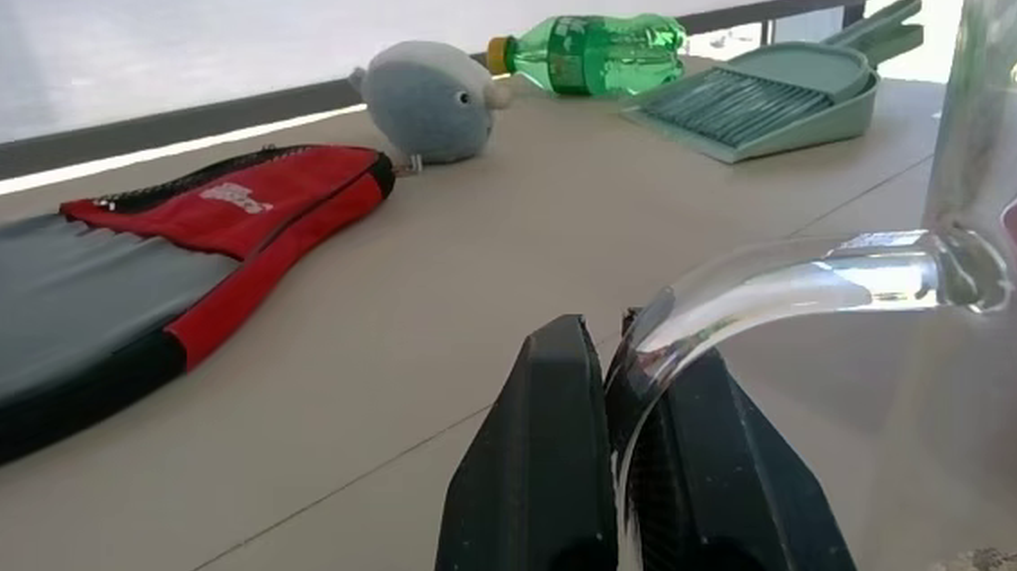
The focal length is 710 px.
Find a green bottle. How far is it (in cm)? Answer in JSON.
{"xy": [597, 56], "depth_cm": 53.9}
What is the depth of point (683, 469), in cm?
6.5
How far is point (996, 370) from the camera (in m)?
0.18
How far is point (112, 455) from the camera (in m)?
0.20
